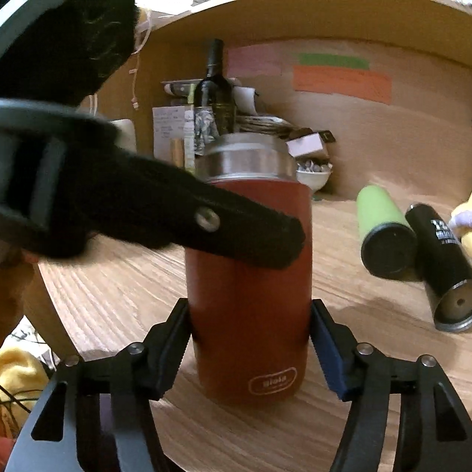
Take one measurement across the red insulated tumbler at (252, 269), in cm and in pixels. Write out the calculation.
Physical size: about 5.6 cm
Endpoints: (185, 269), (311, 269)
Size in pixels = 311 - 185 = 126 px
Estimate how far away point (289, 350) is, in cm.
9.7
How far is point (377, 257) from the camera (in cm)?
21.3
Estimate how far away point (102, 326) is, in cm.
15.4
